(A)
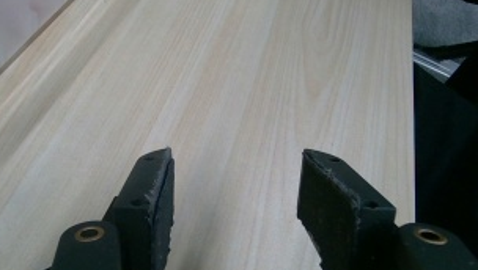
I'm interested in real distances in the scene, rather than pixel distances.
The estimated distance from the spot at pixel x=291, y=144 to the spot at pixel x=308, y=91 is 4.2 centimeters.
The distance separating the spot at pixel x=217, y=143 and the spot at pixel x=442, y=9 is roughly 170.6 centimeters.
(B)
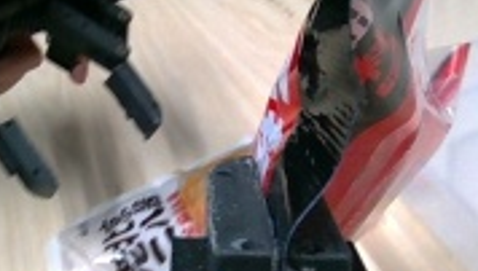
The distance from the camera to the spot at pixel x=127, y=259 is 27.0 centimeters.
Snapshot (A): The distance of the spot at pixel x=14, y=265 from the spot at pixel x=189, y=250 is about 6.8 centimeters.
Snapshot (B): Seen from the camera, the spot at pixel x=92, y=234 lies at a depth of 30.0 centimeters.
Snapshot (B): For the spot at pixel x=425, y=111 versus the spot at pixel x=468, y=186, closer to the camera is the spot at pixel x=425, y=111.
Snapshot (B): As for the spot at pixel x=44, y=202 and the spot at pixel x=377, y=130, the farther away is the spot at pixel x=44, y=202.
